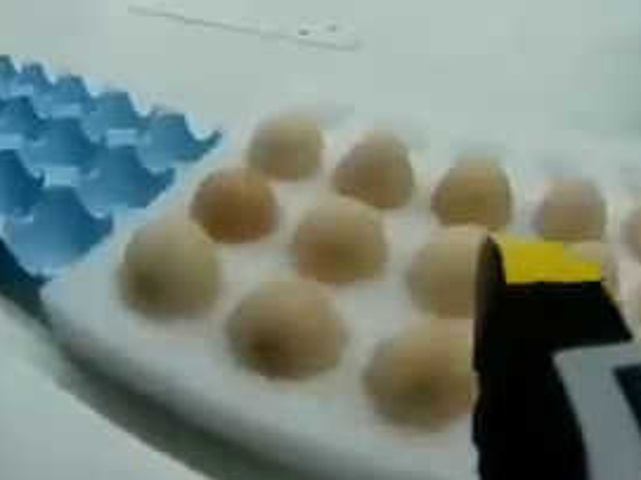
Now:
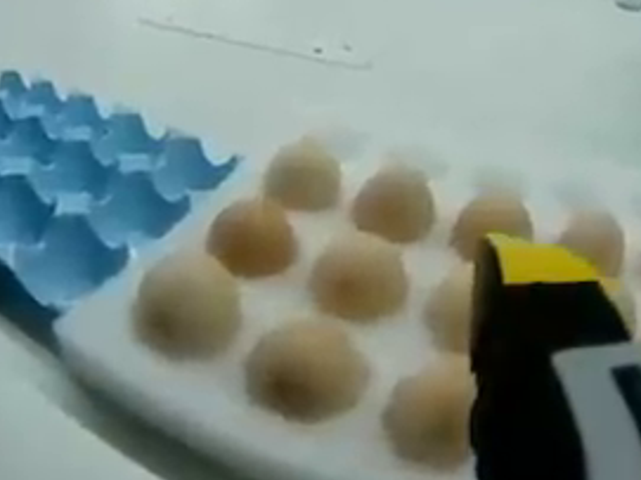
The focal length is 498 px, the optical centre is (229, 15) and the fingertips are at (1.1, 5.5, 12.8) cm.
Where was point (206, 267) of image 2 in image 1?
[189, 233]
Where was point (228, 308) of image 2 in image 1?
[209, 272]
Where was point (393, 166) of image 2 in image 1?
[375, 136]
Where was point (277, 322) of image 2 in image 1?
[258, 285]
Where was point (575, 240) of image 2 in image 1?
[555, 206]
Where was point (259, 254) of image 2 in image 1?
[241, 220]
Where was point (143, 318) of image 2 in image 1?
[127, 282]
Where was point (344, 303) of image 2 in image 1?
[324, 267]
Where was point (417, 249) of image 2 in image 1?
[398, 215]
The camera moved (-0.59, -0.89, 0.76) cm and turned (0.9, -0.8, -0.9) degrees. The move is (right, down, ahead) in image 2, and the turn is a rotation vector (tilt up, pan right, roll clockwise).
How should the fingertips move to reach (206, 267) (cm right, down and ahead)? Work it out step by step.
Match in image 1: (189, 233)
Lens distortion: too large to triangulate
Depth ≈ 16.9 cm
Right of the camera ≈ -0.8 cm
Down from the camera ≈ 9.4 cm
Offset = (right, down, depth) − fingertips = (-0.8, 9.4, 16.9) − (1.1, 5.5, 12.8) = (-1.9, 3.9, 4.1) cm
Would closing now pinch that exact spot? no
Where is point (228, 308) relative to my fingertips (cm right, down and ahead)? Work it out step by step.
Match in image 1: (209, 272)
Lens distortion: too large to triangulate
Depth ≈ 15.6 cm
Right of the camera ≈ 0.0 cm
Down from the camera ≈ 10.5 cm
Offset = (right, down, depth) − fingertips = (0.0, 10.5, 15.6) − (1.1, 5.5, 12.8) = (-1.1, 5.0, 2.8) cm
Would closing now pinch that exact spot? no
